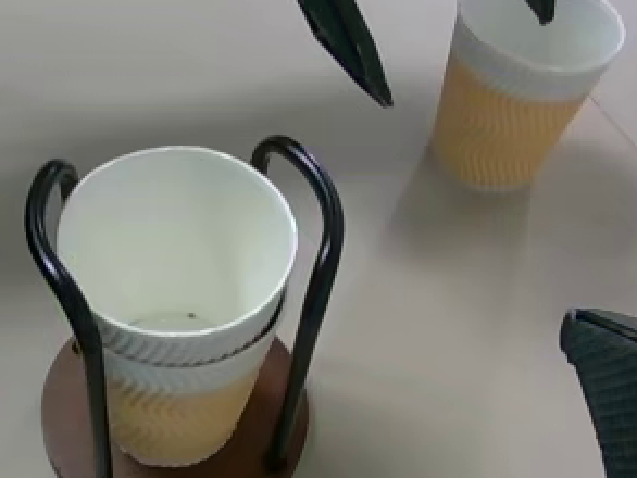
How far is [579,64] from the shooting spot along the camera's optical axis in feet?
1.315

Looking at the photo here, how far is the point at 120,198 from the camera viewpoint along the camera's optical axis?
270 millimetres

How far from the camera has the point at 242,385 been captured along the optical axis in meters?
0.273

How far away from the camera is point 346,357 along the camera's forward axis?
36.4cm

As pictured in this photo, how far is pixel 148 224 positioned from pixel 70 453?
3.80 inches

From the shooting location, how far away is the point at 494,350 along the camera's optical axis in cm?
37.9

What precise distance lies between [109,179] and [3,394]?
0.398 feet

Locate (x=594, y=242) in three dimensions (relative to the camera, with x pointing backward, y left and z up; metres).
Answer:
(-0.427, -0.127, -0.002)

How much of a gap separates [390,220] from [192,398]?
18.0 cm

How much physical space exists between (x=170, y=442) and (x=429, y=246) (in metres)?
0.172

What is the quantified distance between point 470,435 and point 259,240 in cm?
13.4

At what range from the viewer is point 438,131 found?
43.0 cm

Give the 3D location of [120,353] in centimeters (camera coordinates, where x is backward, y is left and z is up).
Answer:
(-24.3, 5.7, -3.3)

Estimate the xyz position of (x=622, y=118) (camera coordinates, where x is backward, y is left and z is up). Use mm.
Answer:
(-485, -158, 64)

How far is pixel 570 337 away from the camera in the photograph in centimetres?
11.0

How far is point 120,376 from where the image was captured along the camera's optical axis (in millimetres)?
253

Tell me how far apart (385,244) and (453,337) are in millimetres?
54

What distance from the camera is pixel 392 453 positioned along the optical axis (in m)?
0.341
